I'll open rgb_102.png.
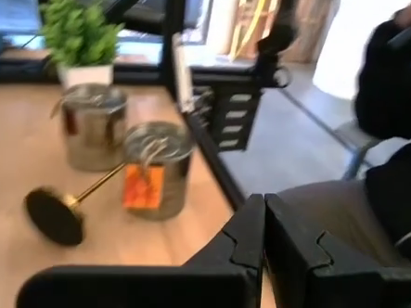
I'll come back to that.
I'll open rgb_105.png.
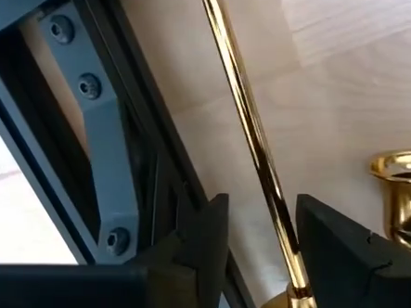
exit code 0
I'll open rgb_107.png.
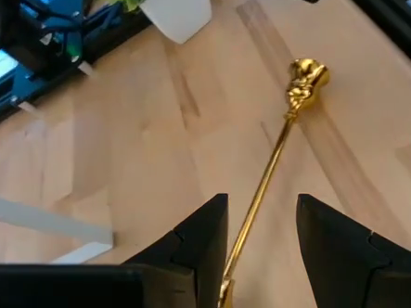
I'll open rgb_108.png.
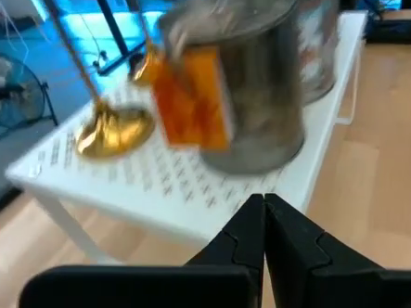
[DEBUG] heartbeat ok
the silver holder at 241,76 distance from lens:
140 mm
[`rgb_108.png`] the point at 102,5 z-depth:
2902 mm
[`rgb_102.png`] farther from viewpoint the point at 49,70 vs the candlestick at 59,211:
the point at 49,70
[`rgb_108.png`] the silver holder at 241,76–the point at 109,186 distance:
125 mm
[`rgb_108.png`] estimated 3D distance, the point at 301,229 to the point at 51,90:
3348 mm
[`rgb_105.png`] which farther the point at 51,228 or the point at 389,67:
the point at 51,228
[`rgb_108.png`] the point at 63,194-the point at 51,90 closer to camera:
the point at 63,194
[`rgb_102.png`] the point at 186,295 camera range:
36 mm
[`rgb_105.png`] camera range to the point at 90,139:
121 mm
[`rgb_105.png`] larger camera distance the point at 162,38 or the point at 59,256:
the point at 59,256
